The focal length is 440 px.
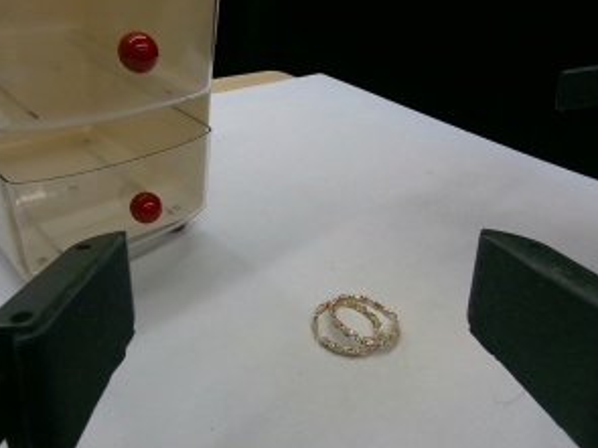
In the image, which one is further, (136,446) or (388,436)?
(388,436)

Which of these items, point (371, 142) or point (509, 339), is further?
point (371, 142)

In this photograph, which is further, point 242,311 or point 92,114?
point 242,311

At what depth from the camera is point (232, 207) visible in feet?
1.157

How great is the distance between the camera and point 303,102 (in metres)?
0.588

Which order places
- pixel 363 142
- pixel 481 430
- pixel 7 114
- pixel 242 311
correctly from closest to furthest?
pixel 7 114, pixel 481 430, pixel 242 311, pixel 363 142

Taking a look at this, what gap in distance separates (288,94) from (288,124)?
0.347 feet

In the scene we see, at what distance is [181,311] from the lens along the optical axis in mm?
252

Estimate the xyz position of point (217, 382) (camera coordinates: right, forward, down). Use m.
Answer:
(-0.041, 0.217, 0.079)

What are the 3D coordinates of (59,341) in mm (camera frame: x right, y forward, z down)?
(-36, 64, 18)

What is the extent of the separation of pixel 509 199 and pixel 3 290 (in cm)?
43.0

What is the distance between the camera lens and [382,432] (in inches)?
8.36

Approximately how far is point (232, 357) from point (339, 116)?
1.320 ft

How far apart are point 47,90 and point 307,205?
0.750ft

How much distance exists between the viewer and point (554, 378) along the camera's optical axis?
3.12 inches

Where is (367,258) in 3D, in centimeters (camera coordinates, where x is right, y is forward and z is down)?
(5.0, 32.8, 2.5)

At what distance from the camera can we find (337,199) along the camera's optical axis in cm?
39.1

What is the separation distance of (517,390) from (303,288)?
0.133 metres

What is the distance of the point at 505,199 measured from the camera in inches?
17.39

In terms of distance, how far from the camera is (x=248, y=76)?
0.700m

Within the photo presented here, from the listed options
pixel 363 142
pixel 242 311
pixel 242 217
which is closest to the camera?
pixel 242 311

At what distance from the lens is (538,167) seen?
521 millimetres

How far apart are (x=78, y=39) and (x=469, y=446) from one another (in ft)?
0.845
